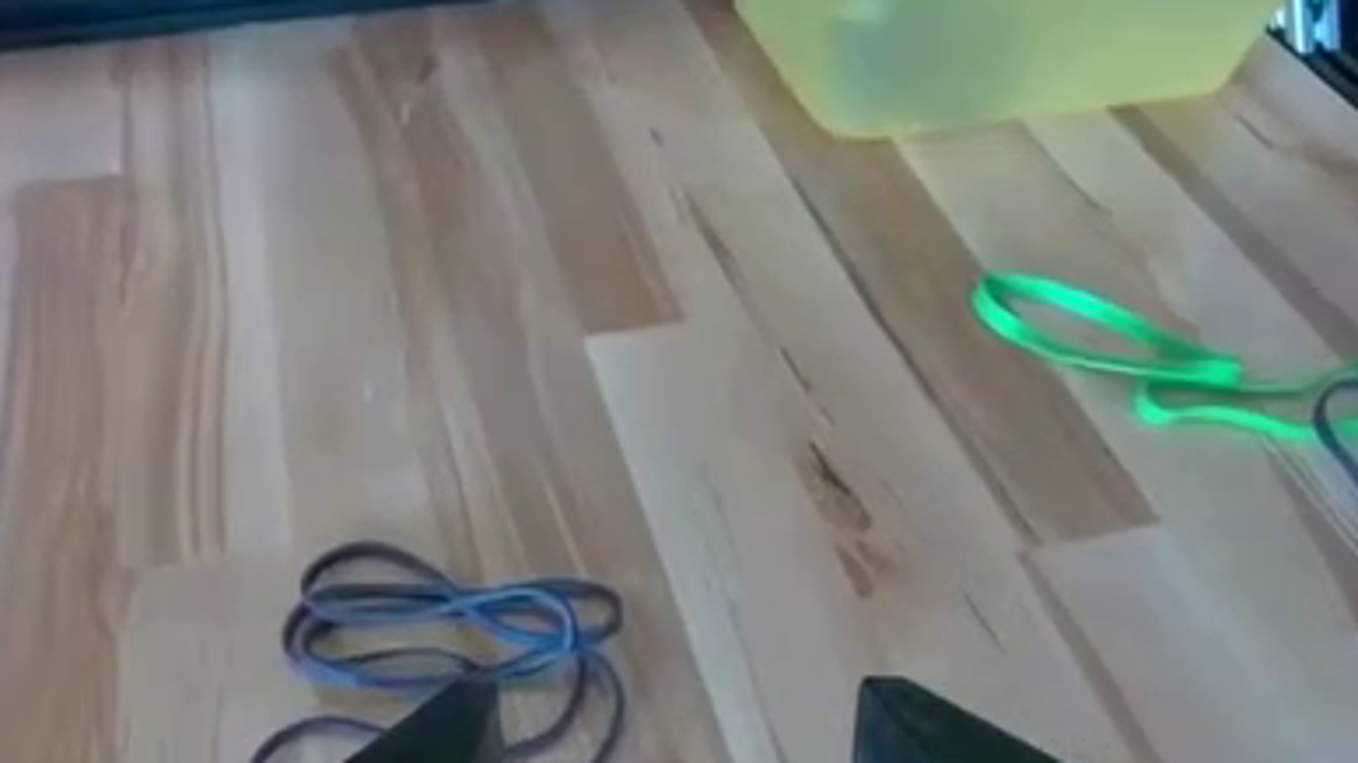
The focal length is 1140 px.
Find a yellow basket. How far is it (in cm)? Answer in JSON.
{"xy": [1037, 5], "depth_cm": 37.2}
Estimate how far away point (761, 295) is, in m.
0.348
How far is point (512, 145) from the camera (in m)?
0.393
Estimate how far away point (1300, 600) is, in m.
0.281
